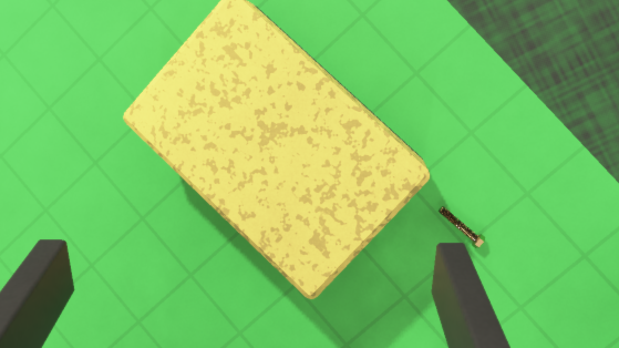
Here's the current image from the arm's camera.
(1) Is the sponge near (276,144) still farther away than 3 centimeters along the line the tool tip is pointing? Return a boolean.
Solution: True
(2) What's the along-axis gap between the gripper tips and pixel (94,266)?
Solution: ~8.7 centimeters.
(3) left/right distance from the fingertips to pixel (94,266)
Solution: 7.4 centimeters left.
(4) Looking at the image, does pixel (488,71) sit to the right of the end effector? Return a boolean.
Solution: True
